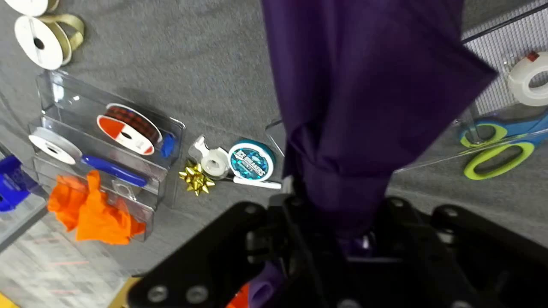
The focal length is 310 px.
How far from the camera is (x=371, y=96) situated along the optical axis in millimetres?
119

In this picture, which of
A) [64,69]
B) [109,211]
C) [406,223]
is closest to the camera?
[406,223]

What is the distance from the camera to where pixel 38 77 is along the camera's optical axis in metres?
0.57

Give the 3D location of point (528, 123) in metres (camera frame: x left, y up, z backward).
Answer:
(-0.298, 0.038, -0.370)

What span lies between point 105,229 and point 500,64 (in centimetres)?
70.4

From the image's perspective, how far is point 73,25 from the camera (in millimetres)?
475

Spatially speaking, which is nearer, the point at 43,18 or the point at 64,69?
the point at 43,18

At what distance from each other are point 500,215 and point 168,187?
0.58 meters

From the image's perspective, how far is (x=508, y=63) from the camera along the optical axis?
13.66 inches

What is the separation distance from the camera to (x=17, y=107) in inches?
25.13

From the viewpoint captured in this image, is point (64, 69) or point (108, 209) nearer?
point (64, 69)

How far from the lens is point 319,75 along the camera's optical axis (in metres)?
0.13

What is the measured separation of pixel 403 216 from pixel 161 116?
49.3 cm

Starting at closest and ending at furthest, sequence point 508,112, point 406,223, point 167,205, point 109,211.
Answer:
point 406,223 < point 508,112 < point 109,211 < point 167,205

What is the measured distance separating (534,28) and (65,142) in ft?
2.33

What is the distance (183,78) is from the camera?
481 millimetres

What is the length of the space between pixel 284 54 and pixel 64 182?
688 mm

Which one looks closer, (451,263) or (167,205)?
(451,263)

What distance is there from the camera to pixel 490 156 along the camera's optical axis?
402 mm

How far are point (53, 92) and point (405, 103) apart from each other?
65.3cm

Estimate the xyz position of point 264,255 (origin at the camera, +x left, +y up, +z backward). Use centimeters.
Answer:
(0.4, -3.7, -11.7)

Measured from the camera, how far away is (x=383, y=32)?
110 mm

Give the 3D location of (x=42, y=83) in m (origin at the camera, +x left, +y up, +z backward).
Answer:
(0.425, 0.133, -0.574)
